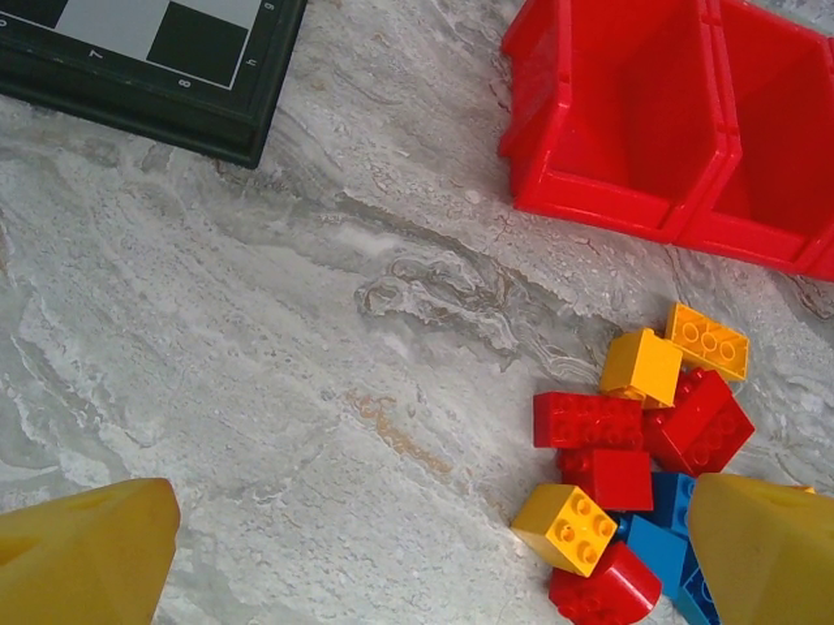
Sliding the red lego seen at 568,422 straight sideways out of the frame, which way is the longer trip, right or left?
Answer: Left.
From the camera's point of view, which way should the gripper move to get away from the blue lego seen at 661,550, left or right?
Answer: Left.
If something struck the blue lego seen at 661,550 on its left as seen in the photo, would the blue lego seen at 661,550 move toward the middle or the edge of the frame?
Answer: The edge.
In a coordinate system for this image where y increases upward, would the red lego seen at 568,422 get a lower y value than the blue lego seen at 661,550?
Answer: No.
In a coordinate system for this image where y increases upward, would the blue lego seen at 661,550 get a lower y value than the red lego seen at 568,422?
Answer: Yes.
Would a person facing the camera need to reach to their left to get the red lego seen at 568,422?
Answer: Yes.
